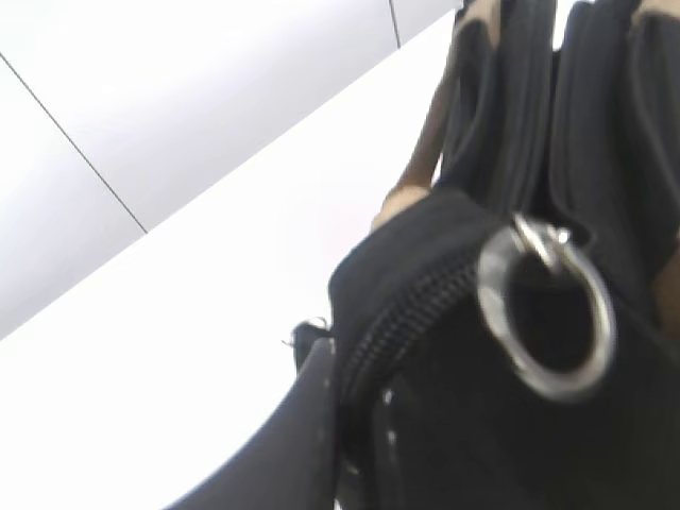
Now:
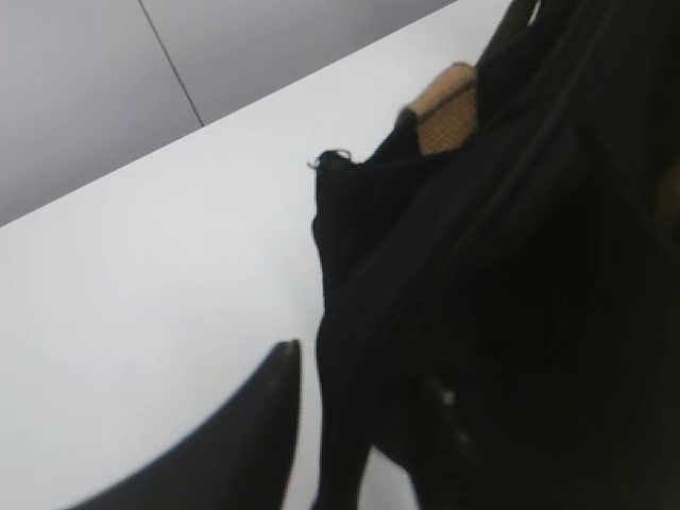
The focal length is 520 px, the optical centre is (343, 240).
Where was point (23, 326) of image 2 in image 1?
out of view
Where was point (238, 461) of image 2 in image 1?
on the gripper
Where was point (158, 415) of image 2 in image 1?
out of view
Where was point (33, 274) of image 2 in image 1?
out of view
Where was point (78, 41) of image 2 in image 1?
out of view
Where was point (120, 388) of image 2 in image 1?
out of view
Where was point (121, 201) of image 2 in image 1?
out of view
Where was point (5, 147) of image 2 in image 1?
out of view
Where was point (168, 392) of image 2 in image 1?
out of view
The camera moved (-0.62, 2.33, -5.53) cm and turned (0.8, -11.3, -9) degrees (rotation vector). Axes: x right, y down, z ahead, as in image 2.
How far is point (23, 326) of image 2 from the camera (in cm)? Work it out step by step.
Match in image 1: out of view, so can't triangulate
Depth by eye ≈ 39.2 cm
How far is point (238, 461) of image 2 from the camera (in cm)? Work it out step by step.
Match in image 1: it moves with the camera, so can't triangulate
Depth by eye ≈ 7.2 cm
